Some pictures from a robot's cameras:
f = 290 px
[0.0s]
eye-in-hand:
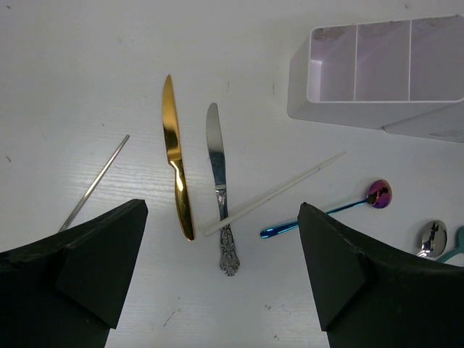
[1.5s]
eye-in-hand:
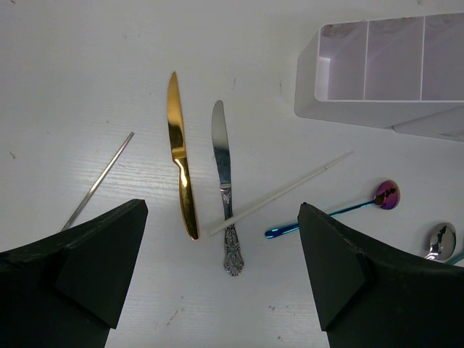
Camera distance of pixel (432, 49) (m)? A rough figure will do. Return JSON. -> {"result_m": 0.30}
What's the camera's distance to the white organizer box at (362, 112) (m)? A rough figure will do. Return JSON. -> {"result_m": 0.35}
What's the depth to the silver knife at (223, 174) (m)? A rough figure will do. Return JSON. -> {"result_m": 0.37}
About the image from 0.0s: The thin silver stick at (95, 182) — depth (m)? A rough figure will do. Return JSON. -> {"result_m": 0.35}
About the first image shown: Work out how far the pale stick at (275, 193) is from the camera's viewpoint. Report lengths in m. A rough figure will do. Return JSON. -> {"result_m": 0.39}
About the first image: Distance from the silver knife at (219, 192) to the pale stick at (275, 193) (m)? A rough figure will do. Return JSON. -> {"result_m": 0.08}
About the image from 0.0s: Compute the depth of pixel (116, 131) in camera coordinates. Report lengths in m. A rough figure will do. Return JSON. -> {"result_m": 0.36}
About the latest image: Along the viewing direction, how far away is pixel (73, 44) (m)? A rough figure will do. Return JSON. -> {"result_m": 0.36}
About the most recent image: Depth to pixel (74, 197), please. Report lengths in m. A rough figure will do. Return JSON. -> {"result_m": 0.35}
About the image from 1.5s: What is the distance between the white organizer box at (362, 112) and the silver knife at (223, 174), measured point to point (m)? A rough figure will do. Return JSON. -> {"result_m": 0.19}
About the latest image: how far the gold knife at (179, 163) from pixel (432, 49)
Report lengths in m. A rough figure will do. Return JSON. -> {"result_m": 0.31}
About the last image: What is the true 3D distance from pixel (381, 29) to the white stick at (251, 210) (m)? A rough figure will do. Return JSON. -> {"result_m": 0.26}
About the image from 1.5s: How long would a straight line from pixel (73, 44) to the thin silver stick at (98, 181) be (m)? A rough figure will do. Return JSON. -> {"result_m": 0.18}
